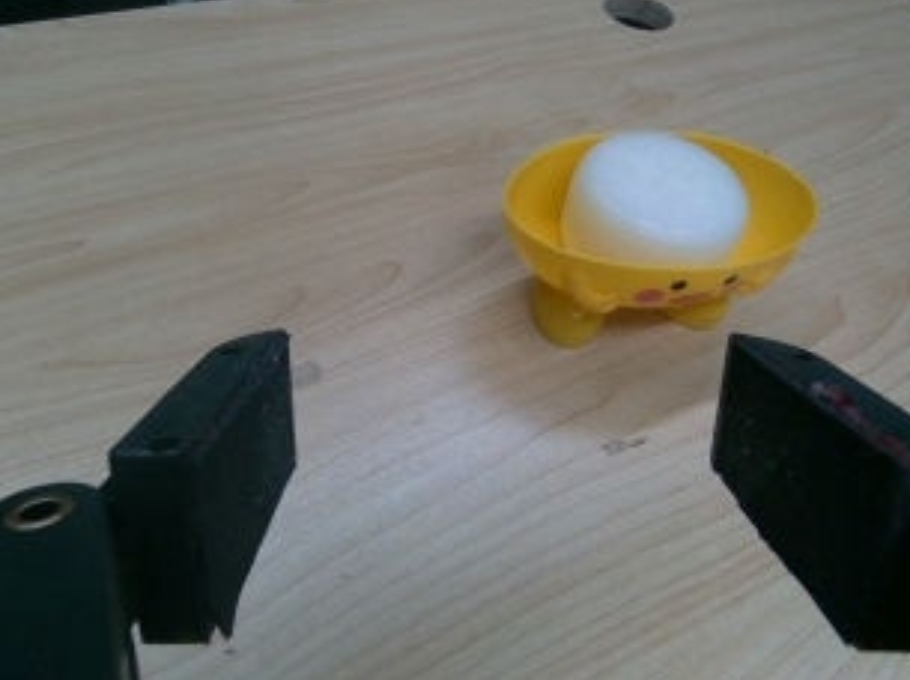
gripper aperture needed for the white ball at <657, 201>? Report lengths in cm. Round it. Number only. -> 7
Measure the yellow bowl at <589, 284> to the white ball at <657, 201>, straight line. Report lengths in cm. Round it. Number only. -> 4
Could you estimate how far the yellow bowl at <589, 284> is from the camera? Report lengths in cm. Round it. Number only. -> 23
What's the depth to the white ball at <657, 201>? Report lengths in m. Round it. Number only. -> 0.23
